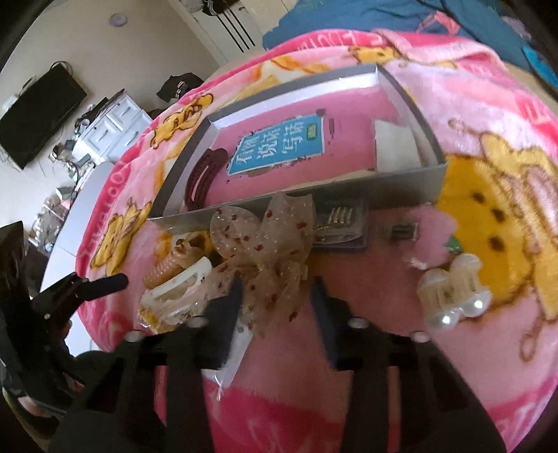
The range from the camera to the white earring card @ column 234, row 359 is 12.7 centimeters.
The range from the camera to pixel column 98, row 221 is 42.3 centimeters.
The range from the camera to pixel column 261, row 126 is 29.1 centimeters.
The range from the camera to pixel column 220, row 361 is 6.9 centimeters.
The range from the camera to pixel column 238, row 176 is 24.5 centimeters.
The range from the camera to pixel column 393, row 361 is 6.1 centimeters.
